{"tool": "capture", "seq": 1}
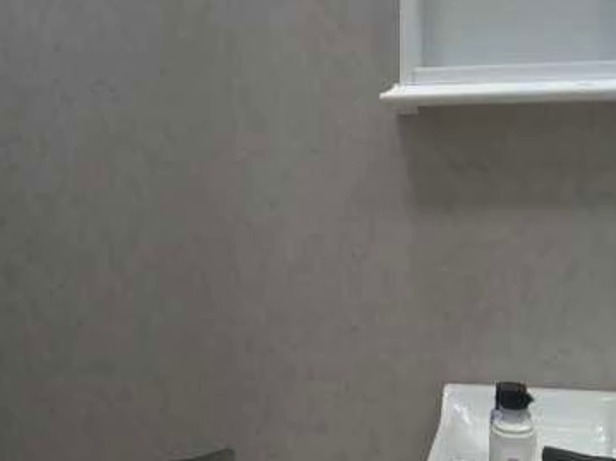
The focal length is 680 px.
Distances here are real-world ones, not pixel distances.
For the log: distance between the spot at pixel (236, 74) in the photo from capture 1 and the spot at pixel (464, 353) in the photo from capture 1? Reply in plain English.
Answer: I'd say 50.3 cm.
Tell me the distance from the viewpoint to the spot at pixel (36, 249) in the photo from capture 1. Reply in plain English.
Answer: 109.2 cm from the camera.
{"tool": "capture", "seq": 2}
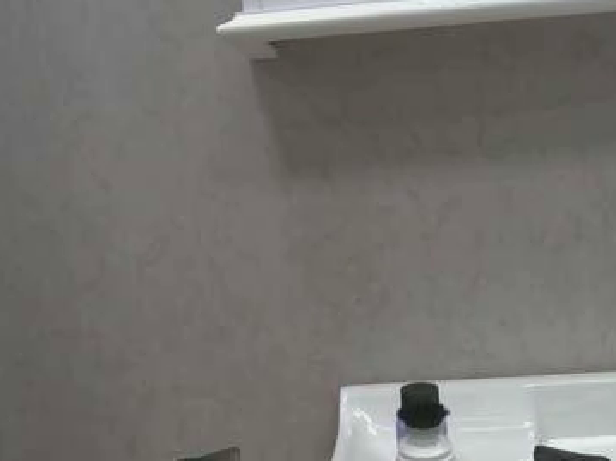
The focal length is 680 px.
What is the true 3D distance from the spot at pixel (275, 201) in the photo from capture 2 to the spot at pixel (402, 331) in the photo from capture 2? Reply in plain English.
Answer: Close to 20.4 cm.
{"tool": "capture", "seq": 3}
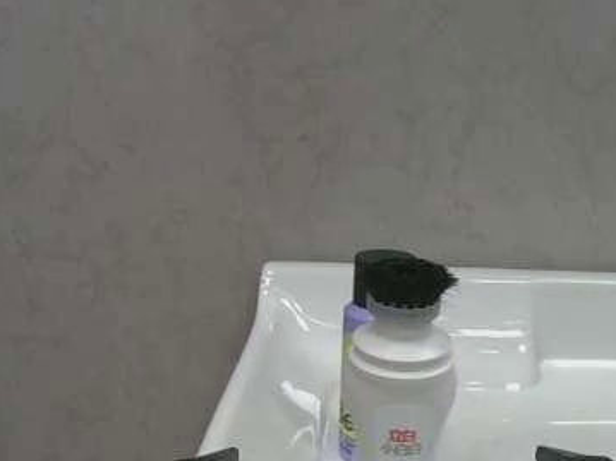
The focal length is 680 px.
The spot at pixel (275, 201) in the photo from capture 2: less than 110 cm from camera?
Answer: yes
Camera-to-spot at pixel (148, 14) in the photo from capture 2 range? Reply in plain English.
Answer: Its depth is about 76.0 cm.
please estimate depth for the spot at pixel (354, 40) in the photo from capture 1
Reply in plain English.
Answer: About 93.1 cm from the camera.
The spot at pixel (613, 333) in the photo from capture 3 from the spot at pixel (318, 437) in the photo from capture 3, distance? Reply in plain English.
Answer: About 26.7 cm, straight-line.
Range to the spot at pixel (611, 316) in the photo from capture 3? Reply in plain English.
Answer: I'd say 52.2 cm.
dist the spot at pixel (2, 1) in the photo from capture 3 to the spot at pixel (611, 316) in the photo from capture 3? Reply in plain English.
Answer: I get 52.4 cm.
